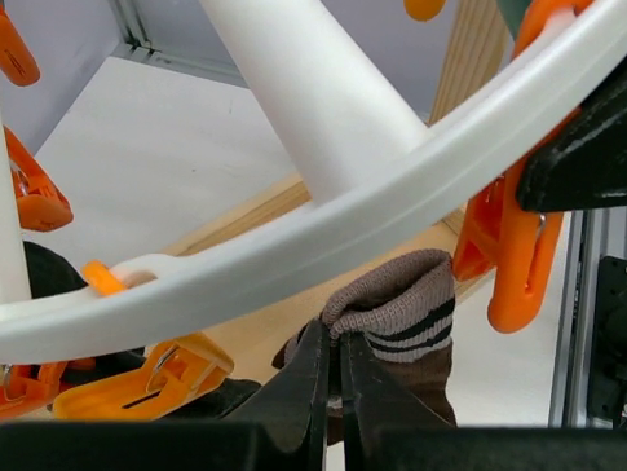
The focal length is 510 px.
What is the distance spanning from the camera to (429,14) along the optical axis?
206 mm

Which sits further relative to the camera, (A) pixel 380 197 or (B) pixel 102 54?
(B) pixel 102 54

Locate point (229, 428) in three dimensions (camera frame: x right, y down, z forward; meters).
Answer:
(-0.007, 0.016, 0.042)

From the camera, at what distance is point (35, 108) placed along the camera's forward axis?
70.0 centimetres

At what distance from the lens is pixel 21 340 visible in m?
0.093

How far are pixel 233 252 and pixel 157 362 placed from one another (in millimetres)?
66

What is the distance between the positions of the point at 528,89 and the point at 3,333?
0.319 feet

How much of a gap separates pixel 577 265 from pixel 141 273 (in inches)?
24.43

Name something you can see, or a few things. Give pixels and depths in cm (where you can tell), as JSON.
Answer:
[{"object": "brown sock", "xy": [396, 329], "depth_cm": 13.3}, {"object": "hanger", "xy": [357, 212]}]

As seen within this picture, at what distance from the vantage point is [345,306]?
136 millimetres

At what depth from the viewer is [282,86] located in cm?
9.1

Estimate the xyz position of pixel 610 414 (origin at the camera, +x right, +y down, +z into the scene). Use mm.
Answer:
(313, 188, 496)

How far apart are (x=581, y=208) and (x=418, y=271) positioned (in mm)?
46

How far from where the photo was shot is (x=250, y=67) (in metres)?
0.101

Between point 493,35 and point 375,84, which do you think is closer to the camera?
point 375,84

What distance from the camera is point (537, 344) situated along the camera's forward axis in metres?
0.548

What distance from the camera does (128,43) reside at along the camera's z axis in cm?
83.4

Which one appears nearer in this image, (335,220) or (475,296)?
(335,220)
